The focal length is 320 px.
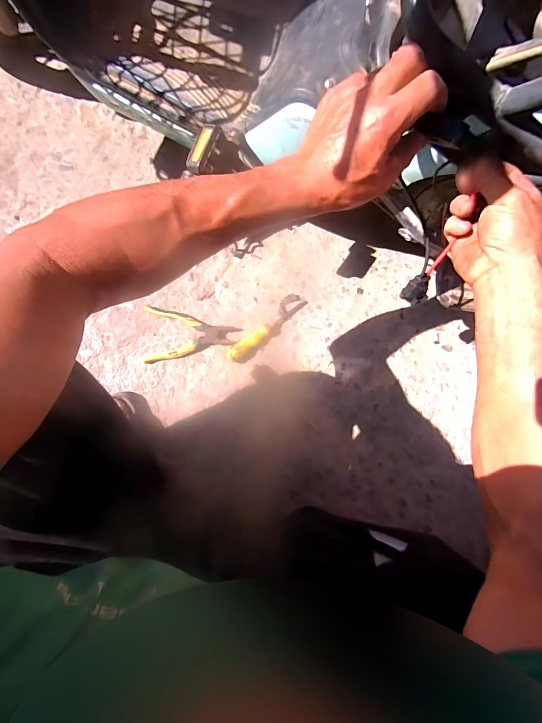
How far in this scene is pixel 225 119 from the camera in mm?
467

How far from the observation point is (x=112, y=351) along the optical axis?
663 mm

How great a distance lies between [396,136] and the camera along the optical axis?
0.845 feet

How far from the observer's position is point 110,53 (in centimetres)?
46.6

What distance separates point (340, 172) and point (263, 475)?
0.560 m

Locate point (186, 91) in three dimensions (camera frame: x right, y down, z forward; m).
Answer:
(-0.125, -0.400, 0.468)

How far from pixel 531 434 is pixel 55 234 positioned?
0.406 m

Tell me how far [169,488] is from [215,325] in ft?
1.108

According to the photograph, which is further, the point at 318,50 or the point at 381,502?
the point at 381,502

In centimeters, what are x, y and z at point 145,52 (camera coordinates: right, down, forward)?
(-18.6, -45.7, 46.8)

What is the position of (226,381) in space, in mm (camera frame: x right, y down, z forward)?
(-94, 42, 662)

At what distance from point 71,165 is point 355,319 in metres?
0.709

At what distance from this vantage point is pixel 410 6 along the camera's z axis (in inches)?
9.80

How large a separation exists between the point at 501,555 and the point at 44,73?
1.150 meters

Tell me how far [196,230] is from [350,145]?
145 mm

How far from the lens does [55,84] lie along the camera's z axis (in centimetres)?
70.9

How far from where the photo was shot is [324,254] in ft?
2.297

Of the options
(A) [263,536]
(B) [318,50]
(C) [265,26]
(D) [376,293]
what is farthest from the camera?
(D) [376,293]

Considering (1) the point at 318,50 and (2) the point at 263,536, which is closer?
(1) the point at 318,50

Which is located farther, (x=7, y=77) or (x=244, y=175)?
(x=7, y=77)

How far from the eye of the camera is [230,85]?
1.529 ft

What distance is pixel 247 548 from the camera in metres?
0.623

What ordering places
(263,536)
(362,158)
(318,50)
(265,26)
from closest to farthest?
(362,158) → (318,50) → (265,26) → (263,536)
